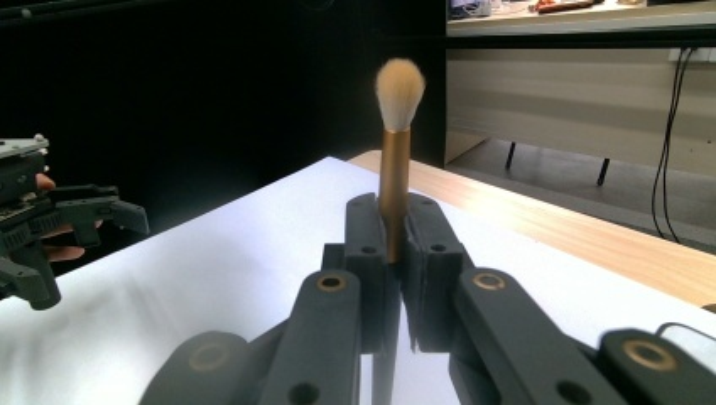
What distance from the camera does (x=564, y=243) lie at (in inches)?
15.36

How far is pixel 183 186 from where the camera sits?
4.042ft

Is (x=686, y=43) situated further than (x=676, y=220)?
No

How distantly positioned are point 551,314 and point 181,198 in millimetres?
1211

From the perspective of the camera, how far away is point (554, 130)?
144.3 cm

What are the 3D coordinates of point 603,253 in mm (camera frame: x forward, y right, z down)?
(367, 247, 53)

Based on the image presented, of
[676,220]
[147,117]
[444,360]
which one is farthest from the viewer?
[676,220]

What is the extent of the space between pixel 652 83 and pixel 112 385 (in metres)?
1.485

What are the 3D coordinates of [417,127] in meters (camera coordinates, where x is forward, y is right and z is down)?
(1.447, 0.238, -0.292)

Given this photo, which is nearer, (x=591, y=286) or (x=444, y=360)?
(x=444, y=360)

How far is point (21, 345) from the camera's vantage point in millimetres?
376

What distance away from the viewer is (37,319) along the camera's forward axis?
408mm

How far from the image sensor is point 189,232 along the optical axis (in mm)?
521

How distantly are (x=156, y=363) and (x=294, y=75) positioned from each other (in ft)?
4.223

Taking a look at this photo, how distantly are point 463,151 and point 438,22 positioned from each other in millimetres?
988

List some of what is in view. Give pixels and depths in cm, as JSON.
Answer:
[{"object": "makeup brush", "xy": [397, 152], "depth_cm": 8.8}]

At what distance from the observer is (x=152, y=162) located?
114.6 cm

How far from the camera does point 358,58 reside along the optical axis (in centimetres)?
154.8
